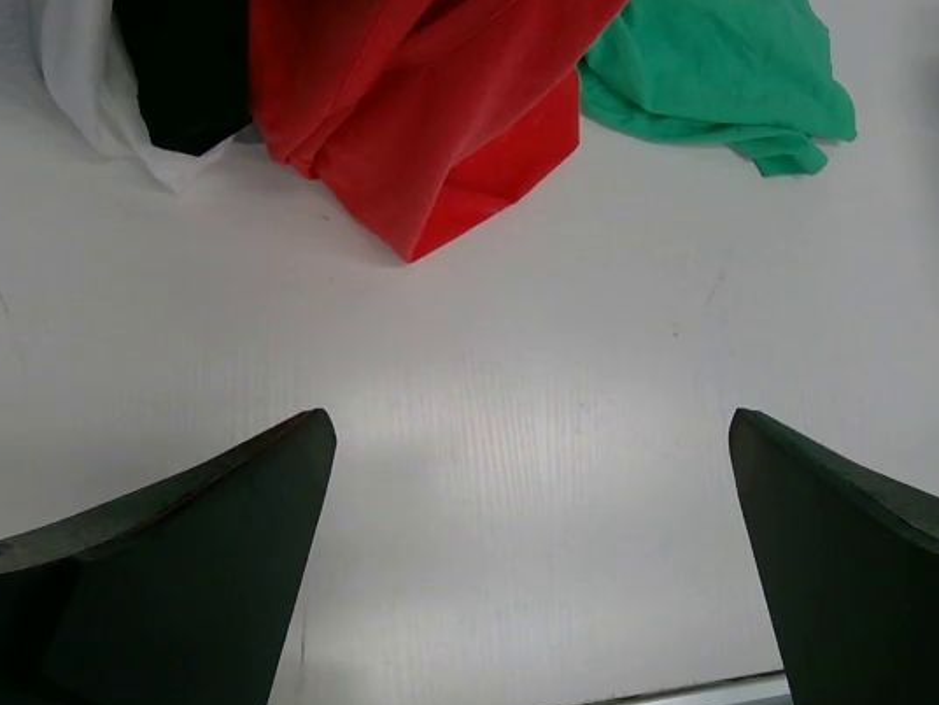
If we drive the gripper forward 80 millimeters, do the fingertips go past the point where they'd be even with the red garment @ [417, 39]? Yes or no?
No.
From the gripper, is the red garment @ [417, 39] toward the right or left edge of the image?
Left.
